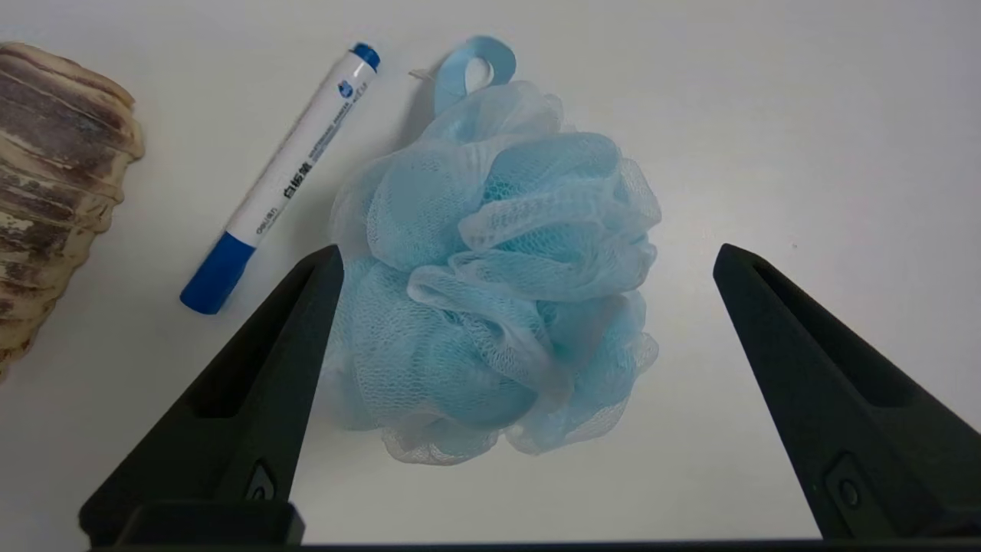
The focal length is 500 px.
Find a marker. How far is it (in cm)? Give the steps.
Pixel: (280, 179)
Edge pixels: (194, 310), (370, 46)
Size in pixels = sqrt((370 - 194)^2 + (310 - 46)^2) = 317 px
True size ≈ 15.5 cm
Distance from the camera = focal length * true size / size in pixels = 500 * 15.5 / 317 = 24.4 cm
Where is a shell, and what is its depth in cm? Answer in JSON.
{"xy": [54, 175], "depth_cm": 20.5}
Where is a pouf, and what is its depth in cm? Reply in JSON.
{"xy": [491, 269], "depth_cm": 14.5}
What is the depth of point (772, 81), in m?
0.273
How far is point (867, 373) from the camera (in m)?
0.081
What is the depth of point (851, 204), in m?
0.275
